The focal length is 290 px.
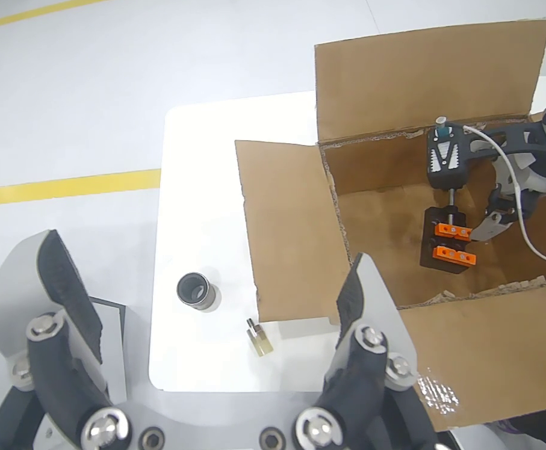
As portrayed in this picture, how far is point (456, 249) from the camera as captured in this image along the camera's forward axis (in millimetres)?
509

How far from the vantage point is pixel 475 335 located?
0.324 metres

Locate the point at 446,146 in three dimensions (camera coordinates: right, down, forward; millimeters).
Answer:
(185, -84, 344)

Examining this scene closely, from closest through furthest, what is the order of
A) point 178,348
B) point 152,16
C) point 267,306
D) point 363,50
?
point 267,306, point 363,50, point 178,348, point 152,16

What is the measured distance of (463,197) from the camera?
577 mm

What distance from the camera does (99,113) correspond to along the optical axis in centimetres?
139.1

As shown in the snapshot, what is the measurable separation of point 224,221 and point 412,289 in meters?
0.341

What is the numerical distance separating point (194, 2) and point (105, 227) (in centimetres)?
152.9

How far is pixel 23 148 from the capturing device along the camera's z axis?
128.5cm

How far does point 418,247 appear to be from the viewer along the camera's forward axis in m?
0.538

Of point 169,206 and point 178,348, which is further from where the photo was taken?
point 169,206

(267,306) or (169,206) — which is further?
(169,206)

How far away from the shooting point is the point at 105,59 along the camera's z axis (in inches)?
60.78

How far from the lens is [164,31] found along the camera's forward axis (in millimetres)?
1642

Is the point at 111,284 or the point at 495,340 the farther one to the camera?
the point at 111,284

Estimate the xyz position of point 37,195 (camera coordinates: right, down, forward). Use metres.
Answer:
(-1.114, -0.149, 1.189)

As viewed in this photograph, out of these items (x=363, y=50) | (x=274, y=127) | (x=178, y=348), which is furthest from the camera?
(x=274, y=127)

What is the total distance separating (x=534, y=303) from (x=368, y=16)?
1.860m

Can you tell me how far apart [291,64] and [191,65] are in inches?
21.10

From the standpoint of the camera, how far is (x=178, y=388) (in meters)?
0.431

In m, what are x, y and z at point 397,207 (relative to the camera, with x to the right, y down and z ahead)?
(0.222, -0.031, 0.566)

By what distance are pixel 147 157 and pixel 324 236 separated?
47.04 inches

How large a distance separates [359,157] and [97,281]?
108.5cm
